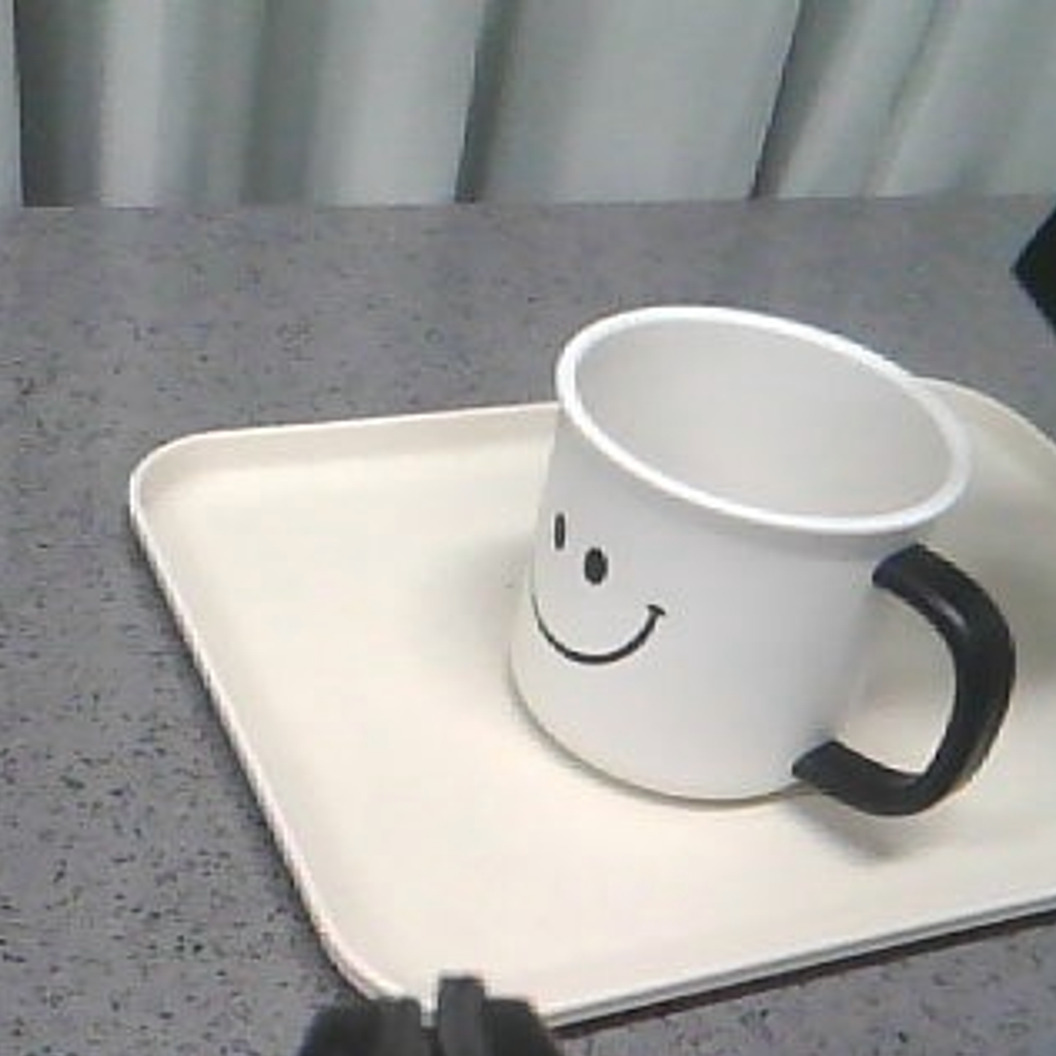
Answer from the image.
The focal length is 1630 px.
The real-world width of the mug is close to 97 millimeters.
